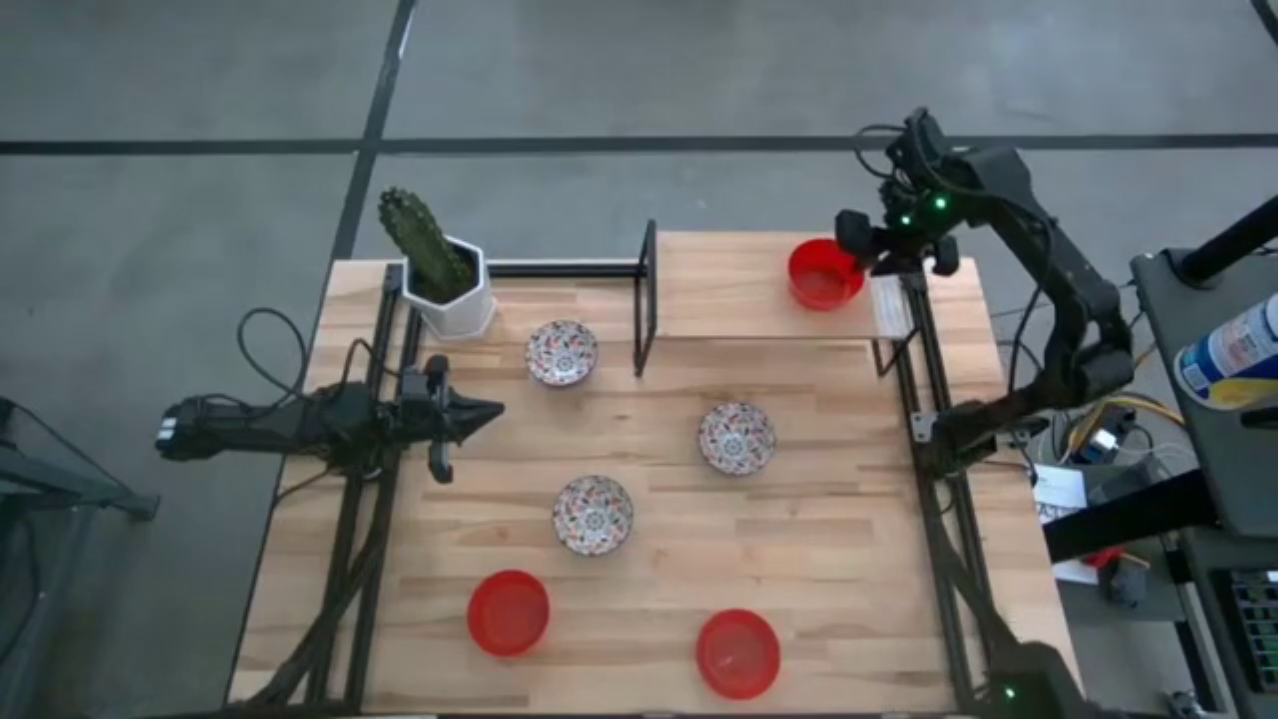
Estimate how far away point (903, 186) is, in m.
0.875
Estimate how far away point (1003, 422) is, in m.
0.821
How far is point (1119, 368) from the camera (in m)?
0.665
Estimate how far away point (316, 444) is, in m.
0.819
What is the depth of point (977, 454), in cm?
94.6
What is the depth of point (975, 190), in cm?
70.3
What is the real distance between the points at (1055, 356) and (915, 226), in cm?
23.5
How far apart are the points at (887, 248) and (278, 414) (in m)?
0.853
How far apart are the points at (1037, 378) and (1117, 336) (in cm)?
8.7
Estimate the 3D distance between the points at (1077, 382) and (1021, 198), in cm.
20.5
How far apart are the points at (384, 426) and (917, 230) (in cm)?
73.9
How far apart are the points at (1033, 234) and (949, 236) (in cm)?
22.6
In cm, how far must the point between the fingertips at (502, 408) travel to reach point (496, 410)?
1.2
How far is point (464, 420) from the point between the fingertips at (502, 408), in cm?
5.6
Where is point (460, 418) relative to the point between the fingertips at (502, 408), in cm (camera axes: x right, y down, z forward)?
-5.0, 1.1, -3.4
